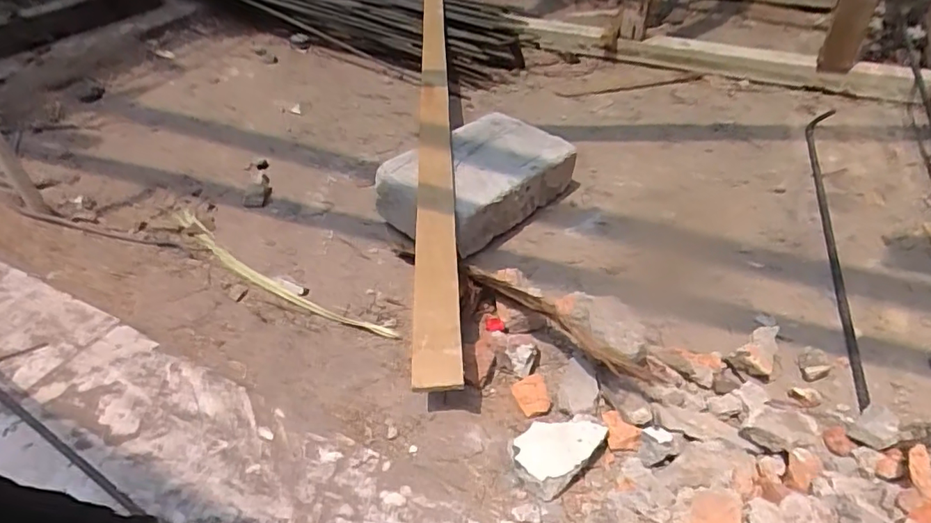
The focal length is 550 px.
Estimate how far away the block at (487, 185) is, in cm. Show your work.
Opposite edges: (390, 224), (570, 143)
Real span ≈ 35.5 cm
Apparent span = √((570 - 390)² + (224 - 143)²) = 197 px
Distance = focal length × real span / apparent span = 550 × 35.5 / 197 = 99.1 cm
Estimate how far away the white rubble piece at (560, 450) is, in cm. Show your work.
Opposite edges: (512, 443), (604, 438)
Real span ≈ 10.0 cm
Apparent span = √((604 - 512)² + (443 - 438)²) = 92 px
Distance = focal length × real span / apparent span = 550 × 10.0 / 92 = 59.8 cm
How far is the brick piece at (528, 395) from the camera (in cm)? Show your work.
Opposite edges: (524, 377), (541, 415)
Real span ≈ 5.1 cm
Apparent span = √((541 - 524)² + (415 - 377)²) = 42 px
Distance = focal length × real span / apparent span = 550 × 5.1 / 42 = 66.8 cm
